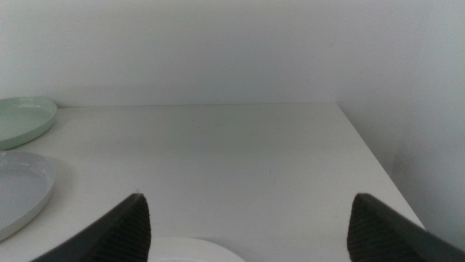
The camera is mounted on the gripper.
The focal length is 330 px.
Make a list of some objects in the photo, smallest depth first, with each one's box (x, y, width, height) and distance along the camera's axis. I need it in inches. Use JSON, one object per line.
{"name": "white plate", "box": [0, 151, 54, 90], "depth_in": 16.7}
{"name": "green plate", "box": [0, 98, 57, 53], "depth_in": 23.6}

